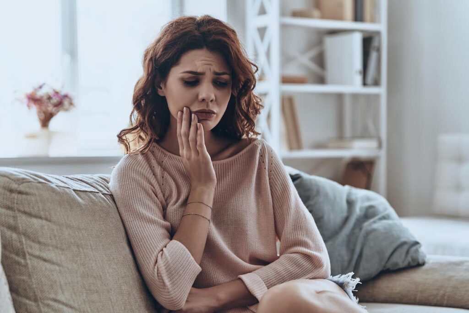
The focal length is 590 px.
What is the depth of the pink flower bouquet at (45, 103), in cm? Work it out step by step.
Endpoints: (38, 119), (72, 96)
Actual size ≈ 20.4 cm
Size in pixels = √((72 - 38)² + (119 - 96)²) = 41 px
Distance = focal length · actual size / size in pixels = 590 · 20.4 / 41 = 293.6 cm
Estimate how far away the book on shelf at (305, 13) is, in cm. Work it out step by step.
Endpoints: (290, 13), (320, 13)
Actual size ≈ 17.9 cm
Size in pixels = 320 - 290 = 30 px
Distance = focal length · actual size / size in pixels = 590 · 17.9 / 30 = 352.0 cm
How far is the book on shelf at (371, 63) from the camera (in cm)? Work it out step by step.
Endpoints: (372, 35), (372, 85)
Actual size ≈ 31.0 cm
Size in pixels = 85 - 35 = 50 px
Distance = focal length · actual size / size in pixels = 590 · 31.0 / 50 = 365.8 cm
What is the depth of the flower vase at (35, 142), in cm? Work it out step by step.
Endpoints: (24, 142), (51, 142)
Actual size ≈ 13.0 cm
Size in pixels = 51 - 24 = 27 px
Distance = focal length · actual size / size in pixels = 590 · 13.0 / 27 = 284.1 cm
